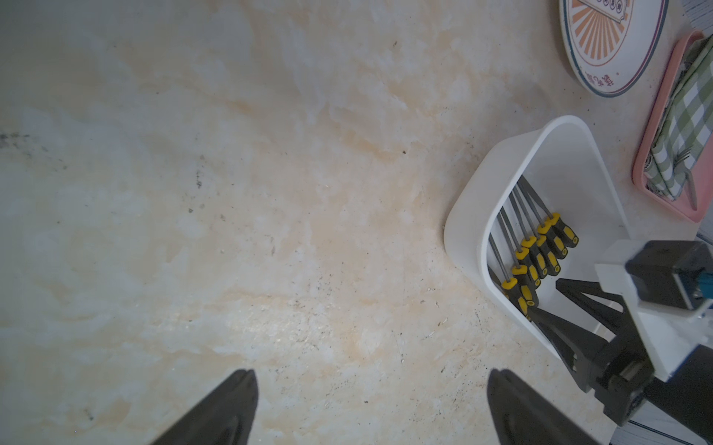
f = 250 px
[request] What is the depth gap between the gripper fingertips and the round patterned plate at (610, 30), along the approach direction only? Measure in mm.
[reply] 293 millimeters
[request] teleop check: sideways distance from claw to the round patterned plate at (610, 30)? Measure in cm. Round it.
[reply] right: 29 centimeters
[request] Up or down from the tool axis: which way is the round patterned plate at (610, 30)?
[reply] up
